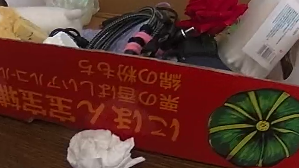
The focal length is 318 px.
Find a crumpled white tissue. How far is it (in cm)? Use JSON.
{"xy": [102, 152], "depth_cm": 18.4}
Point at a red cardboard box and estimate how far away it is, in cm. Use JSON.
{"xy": [129, 93], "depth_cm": 18.2}
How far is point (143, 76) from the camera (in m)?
0.172
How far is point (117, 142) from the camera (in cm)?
18.9
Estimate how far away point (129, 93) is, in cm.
18.2
